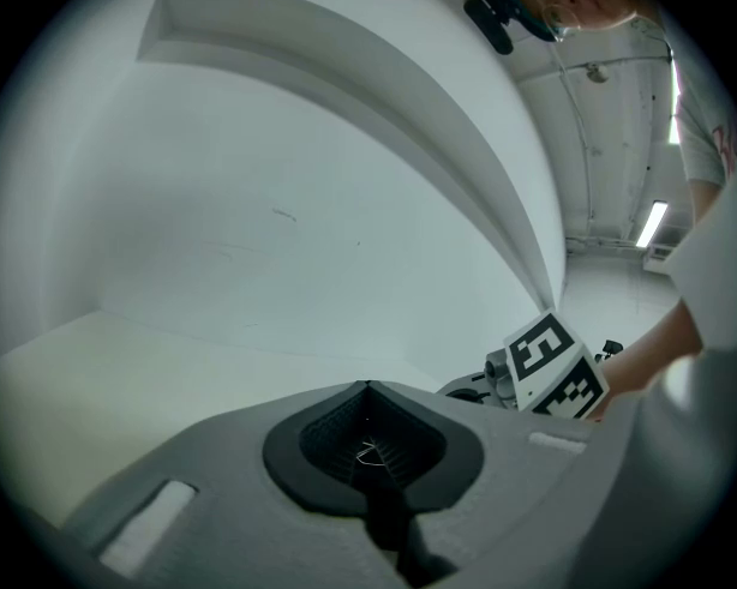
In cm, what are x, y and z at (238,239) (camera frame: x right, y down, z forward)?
(-24.4, -10.3, 29.1)

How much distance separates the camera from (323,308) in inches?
15.78

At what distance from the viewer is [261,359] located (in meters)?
0.34

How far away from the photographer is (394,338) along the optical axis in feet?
1.73

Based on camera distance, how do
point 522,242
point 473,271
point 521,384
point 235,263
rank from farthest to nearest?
point 522,242 > point 473,271 > point 235,263 > point 521,384

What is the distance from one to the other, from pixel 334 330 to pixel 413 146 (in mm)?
579

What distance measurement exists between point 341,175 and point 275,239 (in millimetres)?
207

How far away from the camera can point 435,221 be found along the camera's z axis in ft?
1.77

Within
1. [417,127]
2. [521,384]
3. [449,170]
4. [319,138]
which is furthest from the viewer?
[449,170]

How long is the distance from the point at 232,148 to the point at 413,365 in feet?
2.51

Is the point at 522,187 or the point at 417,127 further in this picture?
the point at 522,187

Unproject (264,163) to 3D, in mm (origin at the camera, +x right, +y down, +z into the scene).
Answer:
(-206, -258, 284)

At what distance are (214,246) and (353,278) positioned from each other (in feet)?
0.98

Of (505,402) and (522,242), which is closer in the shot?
(505,402)

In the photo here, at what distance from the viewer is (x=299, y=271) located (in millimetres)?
361

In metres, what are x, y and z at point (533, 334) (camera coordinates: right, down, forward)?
(0.147, 0.036, 0.125)

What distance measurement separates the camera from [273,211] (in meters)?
0.31

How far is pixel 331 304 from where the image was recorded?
40.9 centimetres

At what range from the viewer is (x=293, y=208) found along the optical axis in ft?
1.09

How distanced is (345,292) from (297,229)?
0.569ft

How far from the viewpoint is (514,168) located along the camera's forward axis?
0.52m

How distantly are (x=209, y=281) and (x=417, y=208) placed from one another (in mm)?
541

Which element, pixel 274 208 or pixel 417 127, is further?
pixel 417 127
